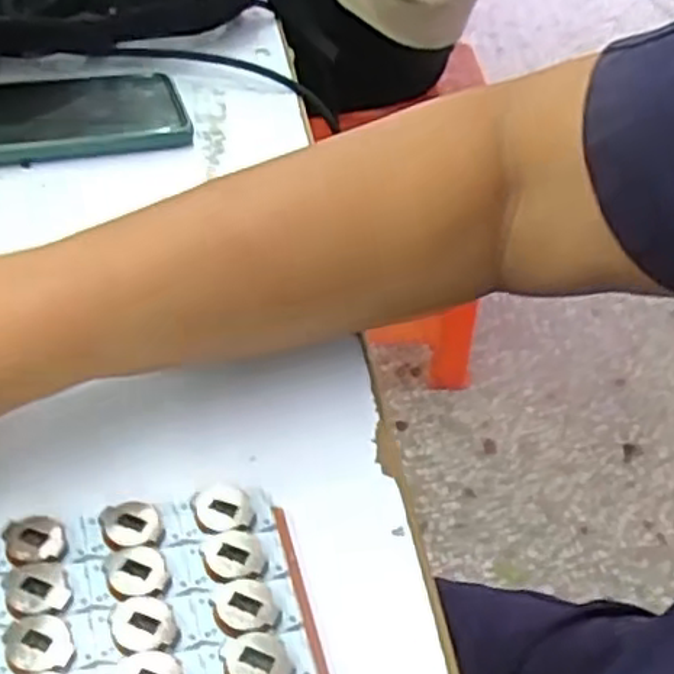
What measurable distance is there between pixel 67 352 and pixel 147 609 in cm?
8.3

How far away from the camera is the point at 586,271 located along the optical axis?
31.0 cm

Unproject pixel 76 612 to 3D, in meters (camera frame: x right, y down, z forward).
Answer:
(-0.078, 0.082, 0.249)

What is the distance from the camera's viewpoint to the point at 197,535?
0.27 metres

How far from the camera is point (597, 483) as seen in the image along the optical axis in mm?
1327

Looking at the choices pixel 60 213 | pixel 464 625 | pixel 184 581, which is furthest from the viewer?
pixel 464 625

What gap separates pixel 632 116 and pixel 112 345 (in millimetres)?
174

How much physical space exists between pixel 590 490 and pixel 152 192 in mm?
1037

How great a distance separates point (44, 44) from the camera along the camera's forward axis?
0.50 m

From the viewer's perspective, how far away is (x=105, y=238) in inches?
11.16

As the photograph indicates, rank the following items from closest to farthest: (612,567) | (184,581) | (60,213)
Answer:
1. (184,581)
2. (60,213)
3. (612,567)

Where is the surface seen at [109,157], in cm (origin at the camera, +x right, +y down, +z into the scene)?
(-11.8, -9.3, 44.5)

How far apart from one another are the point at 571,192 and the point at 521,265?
0.03m

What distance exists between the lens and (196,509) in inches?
10.92

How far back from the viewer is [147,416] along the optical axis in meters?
0.31

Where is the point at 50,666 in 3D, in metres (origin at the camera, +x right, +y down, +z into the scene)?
(-0.081, 0.093, 0.234)

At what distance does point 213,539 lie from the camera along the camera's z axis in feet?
0.88

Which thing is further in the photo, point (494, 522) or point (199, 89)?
point (494, 522)

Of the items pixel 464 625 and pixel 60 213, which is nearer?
pixel 60 213

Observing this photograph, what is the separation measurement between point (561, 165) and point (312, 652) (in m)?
0.18

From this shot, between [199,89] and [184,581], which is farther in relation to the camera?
[199,89]

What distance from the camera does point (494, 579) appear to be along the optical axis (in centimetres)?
118.2

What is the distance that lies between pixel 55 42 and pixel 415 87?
75.5 cm
